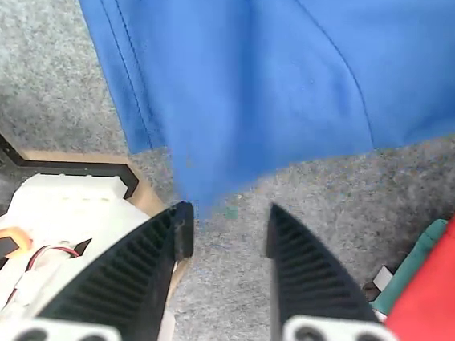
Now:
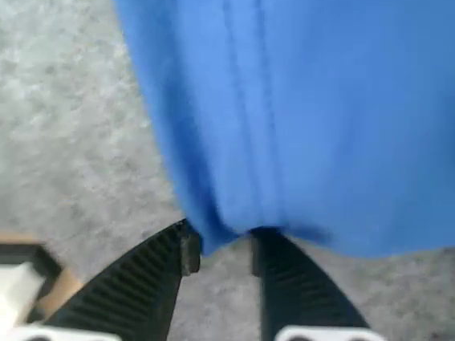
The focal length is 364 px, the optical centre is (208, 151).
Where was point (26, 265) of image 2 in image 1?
[117, 177]
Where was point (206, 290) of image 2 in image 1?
[231, 197]
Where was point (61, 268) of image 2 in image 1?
[138, 180]
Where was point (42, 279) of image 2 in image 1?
[126, 188]
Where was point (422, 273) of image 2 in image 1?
[370, 186]
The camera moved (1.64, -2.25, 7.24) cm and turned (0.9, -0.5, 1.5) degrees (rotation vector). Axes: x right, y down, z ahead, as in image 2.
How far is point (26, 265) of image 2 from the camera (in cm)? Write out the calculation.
In image 1: (117, 177)
Lens distortion: small
With the camera's turn undone = (117, 177) rotated by (-0.9, 0.5, -1.5) degrees = (121, 185)
Disparity in x = 121 − 26 = 95 px
Pixels from centre = 121 − 208 = -87 px
Depth = (focal length × move right − pixels from centre × move ahead) / disparity = (364 × 1.64 − (-87) × 7.24) / 95 = (596.96 − (-629.88)) / 95 = 1226.84 / 95 = 12.9 cm
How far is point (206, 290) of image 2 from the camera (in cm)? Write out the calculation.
In image 1: (231, 197)
Lens distortion: small
With the camera's turn undone = (231, 197) rotated by (-0.9, 0.5, -1.5) degrees = (236, 202)
Disparity in y = 202 − 290 = -88 px
Pixels from centre = 202 − 151 = 51 px
Depth = (focal length × move down − pixels from centre × move ahead) / disparity = (364 × (-2.25) − 51 × 7.24) / (-88) = (-819 − 369.24) / (-88) = -1188.24 / (-88) = 13.5 cm
